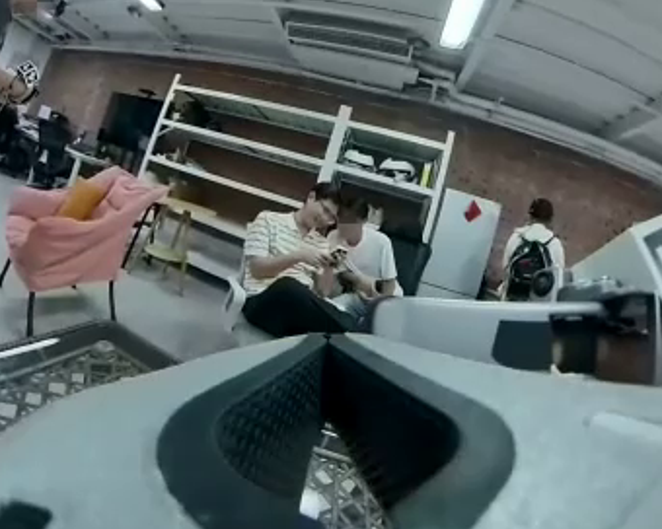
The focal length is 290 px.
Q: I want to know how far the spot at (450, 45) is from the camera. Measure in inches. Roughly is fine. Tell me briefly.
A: The distance between the lens and the spot at (450, 45) is 69 in.
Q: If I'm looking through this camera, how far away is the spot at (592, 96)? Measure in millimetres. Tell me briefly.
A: The spot at (592, 96) sits 2131 mm from the camera.
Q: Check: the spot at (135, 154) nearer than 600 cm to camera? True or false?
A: True.
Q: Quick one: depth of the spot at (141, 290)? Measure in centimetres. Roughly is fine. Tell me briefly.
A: Along the camera's viewing axis, the spot at (141, 290) is 208 cm out.
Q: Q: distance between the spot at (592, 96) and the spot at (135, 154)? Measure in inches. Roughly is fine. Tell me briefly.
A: From the spot at (592, 96) to the spot at (135, 154) it is 211 in.
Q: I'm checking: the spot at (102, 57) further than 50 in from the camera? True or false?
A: True.
